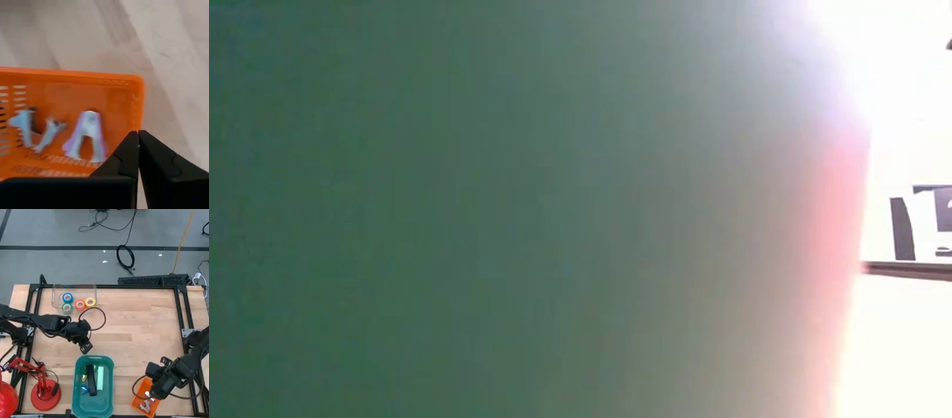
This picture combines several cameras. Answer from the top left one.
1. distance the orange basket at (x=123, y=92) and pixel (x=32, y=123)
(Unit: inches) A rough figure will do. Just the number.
5
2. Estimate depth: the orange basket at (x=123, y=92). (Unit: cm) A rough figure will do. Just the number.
21
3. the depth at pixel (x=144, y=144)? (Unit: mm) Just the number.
82
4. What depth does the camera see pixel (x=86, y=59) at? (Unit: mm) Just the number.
215
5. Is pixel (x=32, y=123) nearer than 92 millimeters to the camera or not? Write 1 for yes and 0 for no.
0
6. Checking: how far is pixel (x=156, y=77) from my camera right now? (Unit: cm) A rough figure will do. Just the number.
20
